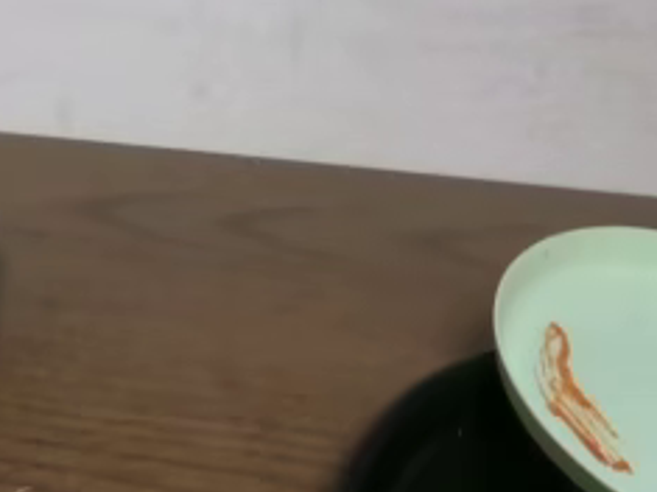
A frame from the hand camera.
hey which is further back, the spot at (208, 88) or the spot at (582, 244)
The spot at (208, 88) is the more distant one.

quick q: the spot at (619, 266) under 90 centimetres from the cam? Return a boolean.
True

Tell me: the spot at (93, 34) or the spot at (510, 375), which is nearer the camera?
Pretty sure it's the spot at (510, 375).

